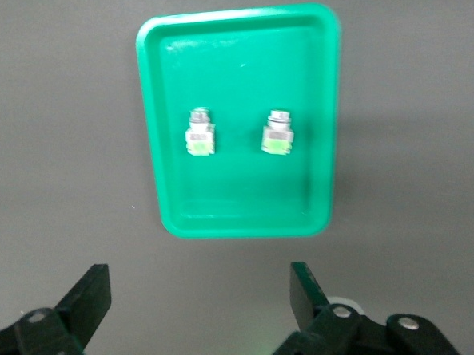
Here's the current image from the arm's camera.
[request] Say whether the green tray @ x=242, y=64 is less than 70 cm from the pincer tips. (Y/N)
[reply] Y
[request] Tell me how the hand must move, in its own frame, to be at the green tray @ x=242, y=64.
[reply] right by 4.1 cm, then up by 18.3 cm, then forward by 28.9 cm
